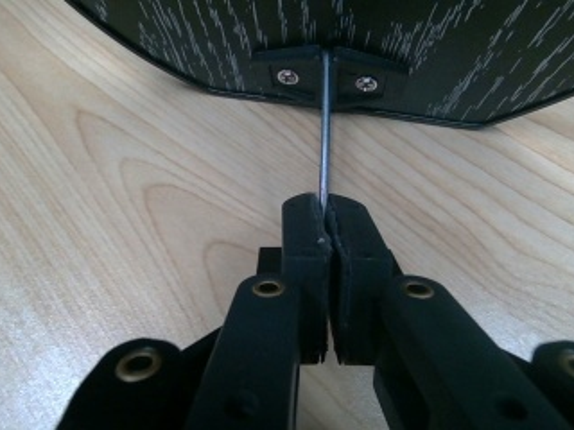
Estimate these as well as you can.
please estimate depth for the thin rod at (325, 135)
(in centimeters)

10.4 centimeters.

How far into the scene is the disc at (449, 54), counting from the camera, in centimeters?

9.2 centimeters.

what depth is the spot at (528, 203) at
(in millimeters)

122 millimeters.

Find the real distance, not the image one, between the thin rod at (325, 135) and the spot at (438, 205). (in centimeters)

4.5 centimeters.

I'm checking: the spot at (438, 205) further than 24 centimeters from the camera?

No.

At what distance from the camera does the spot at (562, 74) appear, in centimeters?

9.8 centimeters.

